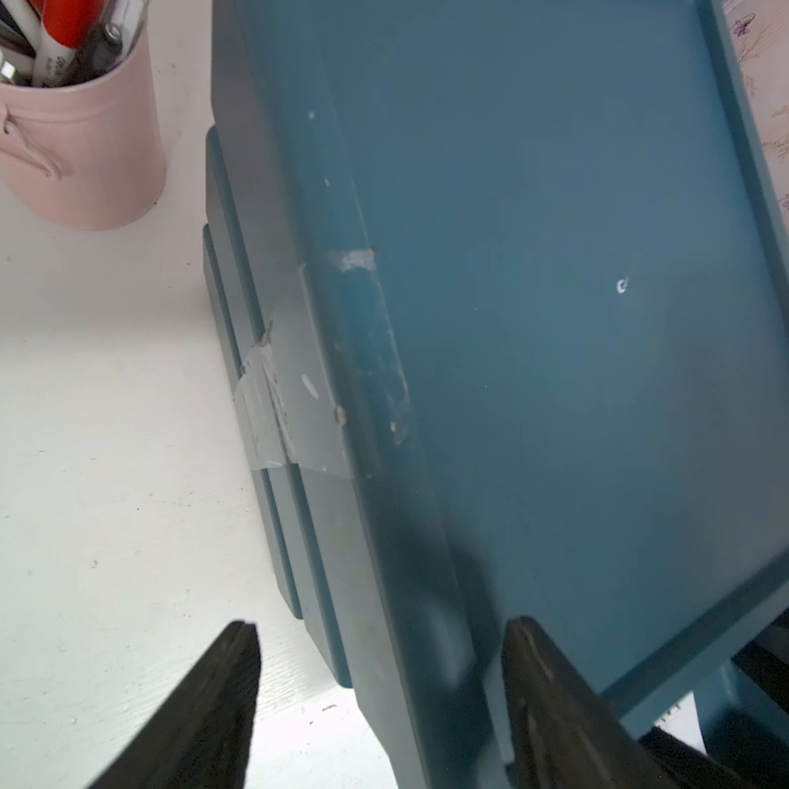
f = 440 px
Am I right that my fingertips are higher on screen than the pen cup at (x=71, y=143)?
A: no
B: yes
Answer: A: no
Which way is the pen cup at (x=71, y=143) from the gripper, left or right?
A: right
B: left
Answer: B: left
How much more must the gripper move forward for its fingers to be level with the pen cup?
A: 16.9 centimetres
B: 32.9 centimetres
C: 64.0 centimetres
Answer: A: 16.9 centimetres
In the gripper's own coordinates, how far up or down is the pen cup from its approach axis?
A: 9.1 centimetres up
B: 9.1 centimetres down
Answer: A: 9.1 centimetres up
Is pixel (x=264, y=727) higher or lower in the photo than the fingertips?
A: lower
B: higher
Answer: A: lower
